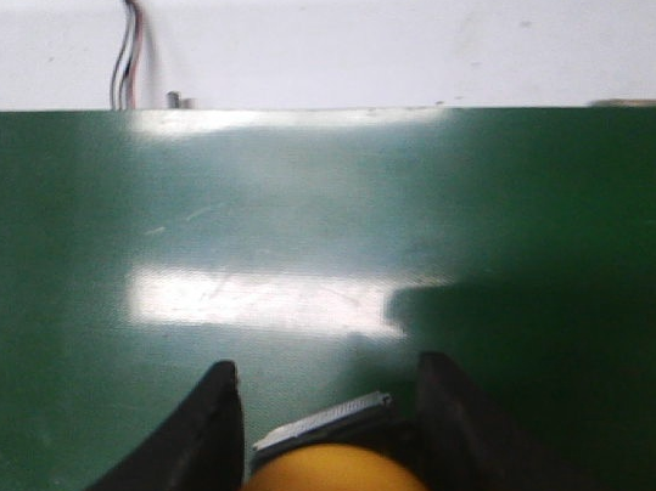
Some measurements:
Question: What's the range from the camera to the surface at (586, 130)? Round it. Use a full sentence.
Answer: From where the picture was taken, the surface at (586, 130) is about 18 centimetres away.

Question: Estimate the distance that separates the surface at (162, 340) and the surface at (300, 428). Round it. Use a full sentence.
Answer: In the real scene, the surface at (162, 340) and the surface at (300, 428) are separated by 11 centimetres, point to point.

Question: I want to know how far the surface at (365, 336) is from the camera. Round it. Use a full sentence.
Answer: The surface at (365, 336) has a depth from the camera of 19 centimetres.

